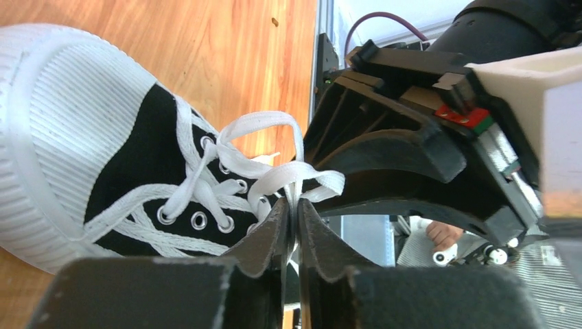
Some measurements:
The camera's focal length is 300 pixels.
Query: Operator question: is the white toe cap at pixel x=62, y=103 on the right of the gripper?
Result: No.
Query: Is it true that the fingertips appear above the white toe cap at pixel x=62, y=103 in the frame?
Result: No.
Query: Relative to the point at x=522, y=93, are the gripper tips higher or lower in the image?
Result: Lower.
